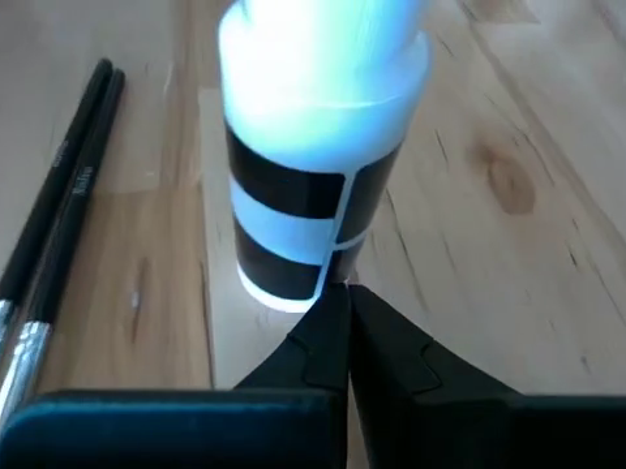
The small bottle at (x=313, y=170) is at a depth of 0.07 meters.
A string stretched from point (x=459, y=219) to point (x=449, y=107) would measure 0.06 meters.
The distance between the camera and point (x=459, y=219) comes out to 0.15 meters.
The nearer to the camera, of point (x=449, y=107) and point (x=106, y=358), is point (x=106, y=358).
Depth-wise, of point (x=573, y=140) and point (x=463, y=210), the nearer is point (x=463, y=210).
The photo places point (x=88, y=344) at a depth of 0.11 meters.
distance from point (x=106, y=358) to the small bottle at (x=313, y=170) is roughly 0.08 meters
The distance of point (x=463, y=210) from point (x=88, y=344) is about 0.12 meters.
